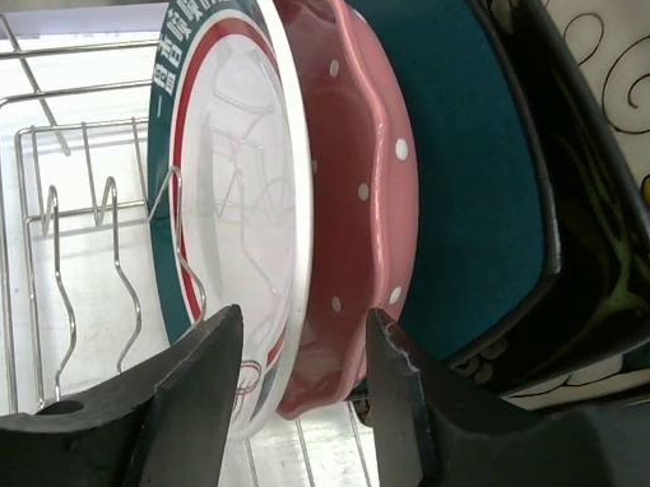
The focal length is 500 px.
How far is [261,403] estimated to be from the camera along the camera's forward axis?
0.173 metres

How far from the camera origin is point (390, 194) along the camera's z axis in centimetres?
15.6

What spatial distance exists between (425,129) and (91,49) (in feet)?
0.675

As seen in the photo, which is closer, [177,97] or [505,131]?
[505,131]

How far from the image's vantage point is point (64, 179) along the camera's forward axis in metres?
0.332

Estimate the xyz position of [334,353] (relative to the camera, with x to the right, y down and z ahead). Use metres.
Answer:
(0.003, 0.039, 0.175)

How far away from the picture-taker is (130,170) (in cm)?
34.3

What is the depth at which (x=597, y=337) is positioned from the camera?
0.472ft

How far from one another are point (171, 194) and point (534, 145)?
19.4cm

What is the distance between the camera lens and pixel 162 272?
29.7 cm

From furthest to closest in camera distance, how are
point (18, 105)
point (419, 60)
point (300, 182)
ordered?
point (18, 105) > point (419, 60) > point (300, 182)

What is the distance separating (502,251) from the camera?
164mm

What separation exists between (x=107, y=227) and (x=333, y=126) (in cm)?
21.7

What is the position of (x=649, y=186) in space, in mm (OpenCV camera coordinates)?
(125, -22, 191)

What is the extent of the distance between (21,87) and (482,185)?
0.340m

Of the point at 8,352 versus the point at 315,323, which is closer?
the point at 315,323

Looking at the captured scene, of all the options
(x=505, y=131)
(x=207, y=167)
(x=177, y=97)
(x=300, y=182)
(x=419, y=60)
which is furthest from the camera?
(x=177, y=97)

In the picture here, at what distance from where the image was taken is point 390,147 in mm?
155

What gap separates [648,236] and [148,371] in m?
0.123

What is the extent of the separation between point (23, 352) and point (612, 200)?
1.004 ft

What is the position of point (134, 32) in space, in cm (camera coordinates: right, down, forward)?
(-14.8, -16.4, 39.2)

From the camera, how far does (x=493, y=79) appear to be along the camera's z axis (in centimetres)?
16.8

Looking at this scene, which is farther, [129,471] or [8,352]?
[8,352]
